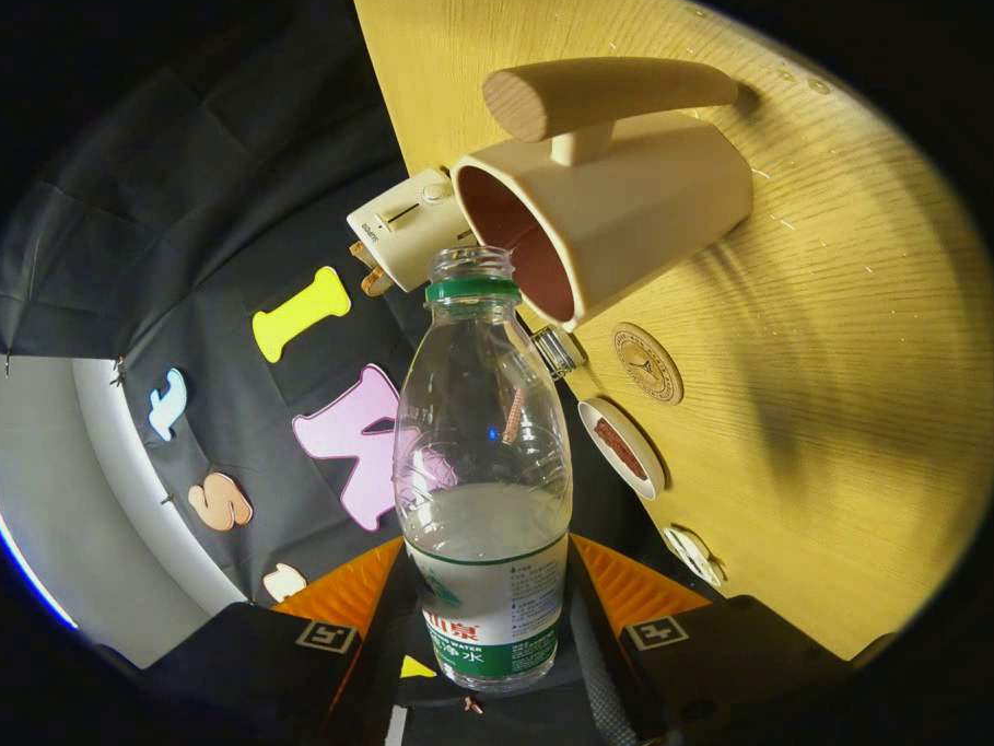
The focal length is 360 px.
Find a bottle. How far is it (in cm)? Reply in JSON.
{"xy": [482, 465], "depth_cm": 10.0}
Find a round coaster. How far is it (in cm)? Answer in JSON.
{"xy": [643, 356], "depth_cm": 34.6}
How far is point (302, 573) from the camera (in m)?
0.79
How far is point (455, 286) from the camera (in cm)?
10.5
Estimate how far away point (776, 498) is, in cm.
26.2
